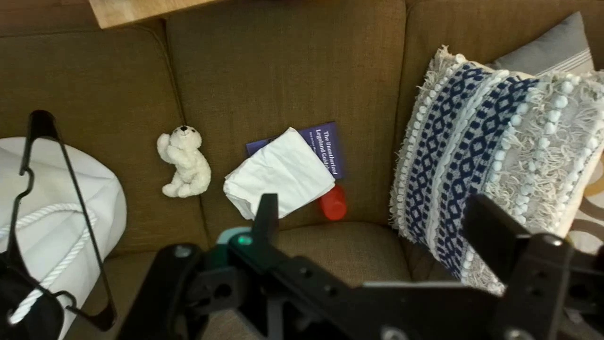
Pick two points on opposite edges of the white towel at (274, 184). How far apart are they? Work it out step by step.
Real size ≈ 24.8 cm
Edge pixels: (239, 211), (315, 154)
Apparent size = √((315 − 239)² + (211 − 154)²) = 95 px
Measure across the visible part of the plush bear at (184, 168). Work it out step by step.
Real size ≈ 17.1 cm
Edge pixels: (180, 126), (188, 196)
Apparent size = √((188 − 180)² + (196 − 126)²) = 70 px
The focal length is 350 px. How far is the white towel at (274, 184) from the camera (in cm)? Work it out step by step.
Depth = focal length × real size ÷ apparent size = 350 × 24.8 ÷ 95 = 91.4 cm
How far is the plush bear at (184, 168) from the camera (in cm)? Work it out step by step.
Depth = focal length × real size ÷ apparent size = 350 × 17.1 ÷ 70 = 85.5 cm
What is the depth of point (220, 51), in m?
0.775
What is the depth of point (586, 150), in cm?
47.4
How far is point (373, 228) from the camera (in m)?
0.966
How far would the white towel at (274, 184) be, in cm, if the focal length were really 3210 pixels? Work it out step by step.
Depth = focal length × real size ÷ apparent size = 3210 × 24.8 ÷ 95 = 838.0 cm
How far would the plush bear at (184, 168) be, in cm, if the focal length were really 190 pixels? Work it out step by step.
Depth = focal length × real size ÷ apparent size = 190 × 17.1 ÷ 70 = 46.4 cm
